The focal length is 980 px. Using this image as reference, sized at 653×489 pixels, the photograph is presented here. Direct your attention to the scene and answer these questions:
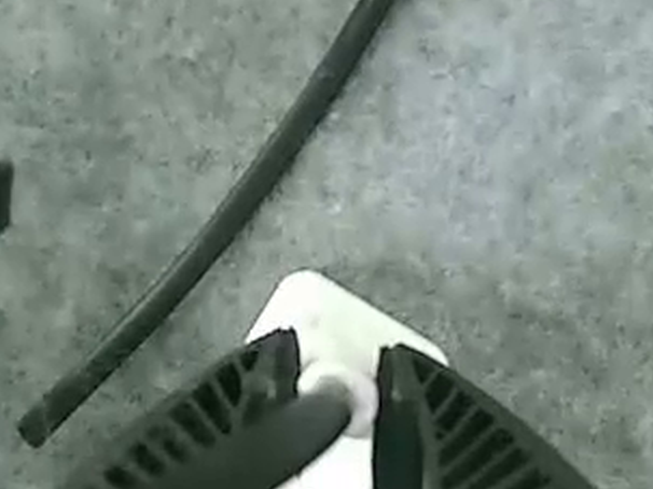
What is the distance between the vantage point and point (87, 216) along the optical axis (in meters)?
0.178

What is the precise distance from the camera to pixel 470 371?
164 mm

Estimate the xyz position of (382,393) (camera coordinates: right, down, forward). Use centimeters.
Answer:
(0.7, 1.9, 12.6)

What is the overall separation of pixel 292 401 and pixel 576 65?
0.081m

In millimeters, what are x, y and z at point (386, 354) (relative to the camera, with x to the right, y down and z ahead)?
(8, 15, 132)

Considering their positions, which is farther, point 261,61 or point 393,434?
point 261,61

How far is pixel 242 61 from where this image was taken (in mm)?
175

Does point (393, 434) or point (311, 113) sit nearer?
point (393, 434)

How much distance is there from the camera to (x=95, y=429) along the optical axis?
0.175m

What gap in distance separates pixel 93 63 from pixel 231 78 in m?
0.026

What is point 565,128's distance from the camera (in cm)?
16.3

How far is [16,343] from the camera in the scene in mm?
179

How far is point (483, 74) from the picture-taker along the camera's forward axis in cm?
16.6

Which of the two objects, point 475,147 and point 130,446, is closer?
point 130,446

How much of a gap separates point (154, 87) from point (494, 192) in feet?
0.210

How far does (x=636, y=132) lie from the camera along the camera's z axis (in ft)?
0.528

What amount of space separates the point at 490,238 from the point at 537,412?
0.030 m

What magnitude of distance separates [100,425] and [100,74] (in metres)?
0.063

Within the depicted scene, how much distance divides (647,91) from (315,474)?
8.3 cm

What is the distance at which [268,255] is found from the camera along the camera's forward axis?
0.563 feet

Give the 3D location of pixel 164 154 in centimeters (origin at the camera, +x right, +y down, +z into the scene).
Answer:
(-2.9, -1.6, 17.6)
